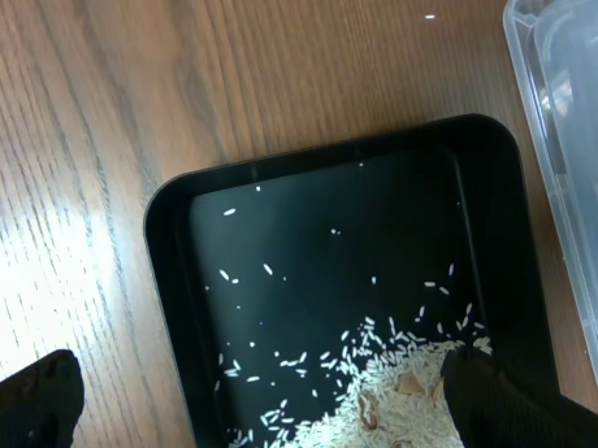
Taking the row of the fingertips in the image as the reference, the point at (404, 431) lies below it.
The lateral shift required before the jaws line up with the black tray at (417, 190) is 9.1 centimetres to the right.
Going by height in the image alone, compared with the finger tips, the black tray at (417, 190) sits higher.
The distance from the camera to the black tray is 24.2 centimetres.
